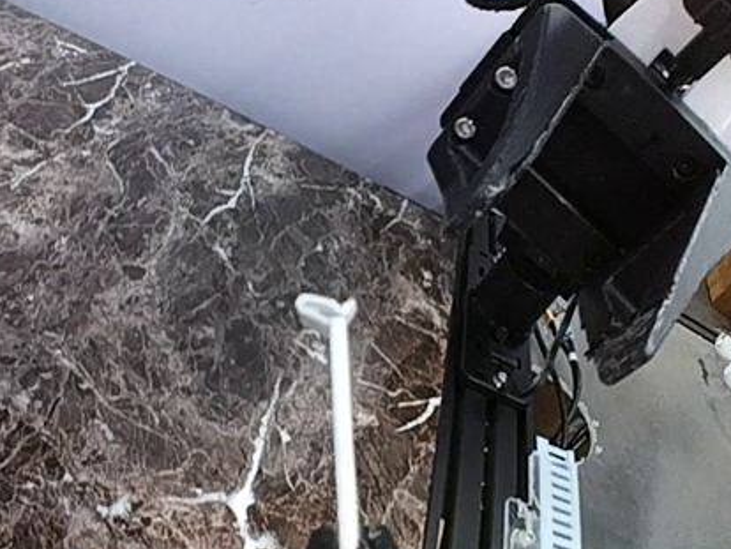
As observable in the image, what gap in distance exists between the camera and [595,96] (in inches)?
6.66

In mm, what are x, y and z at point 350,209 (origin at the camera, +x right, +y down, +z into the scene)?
(-15, -64, 590)

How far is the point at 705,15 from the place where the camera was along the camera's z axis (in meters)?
0.137

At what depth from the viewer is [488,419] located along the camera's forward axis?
464 millimetres

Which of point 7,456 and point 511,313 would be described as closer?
point 7,456

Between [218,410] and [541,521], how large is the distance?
0.772ft

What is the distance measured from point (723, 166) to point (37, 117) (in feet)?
1.692

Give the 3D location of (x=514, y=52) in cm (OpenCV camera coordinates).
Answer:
(4.4, -6.4, 16.3)

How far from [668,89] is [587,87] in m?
0.030

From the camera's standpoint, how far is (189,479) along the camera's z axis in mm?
309

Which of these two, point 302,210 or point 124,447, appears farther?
point 302,210

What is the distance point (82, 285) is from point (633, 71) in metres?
0.344

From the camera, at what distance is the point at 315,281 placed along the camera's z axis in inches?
19.06

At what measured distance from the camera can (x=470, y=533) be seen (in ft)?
1.198

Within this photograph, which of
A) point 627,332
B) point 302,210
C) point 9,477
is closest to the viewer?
point 627,332

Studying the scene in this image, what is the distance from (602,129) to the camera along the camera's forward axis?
176 mm

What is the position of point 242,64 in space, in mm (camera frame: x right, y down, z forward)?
(-146, -250, 683)

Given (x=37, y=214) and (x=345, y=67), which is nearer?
(x=37, y=214)

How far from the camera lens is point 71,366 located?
1.057 ft

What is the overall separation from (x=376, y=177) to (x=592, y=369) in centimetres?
33.9

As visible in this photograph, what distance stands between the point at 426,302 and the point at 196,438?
10.22 inches

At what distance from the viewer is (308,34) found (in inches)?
25.57

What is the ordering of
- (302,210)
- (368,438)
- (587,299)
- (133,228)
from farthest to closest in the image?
1. (302,210)
2. (133,228)
3. (368,438)
4. (587,299)
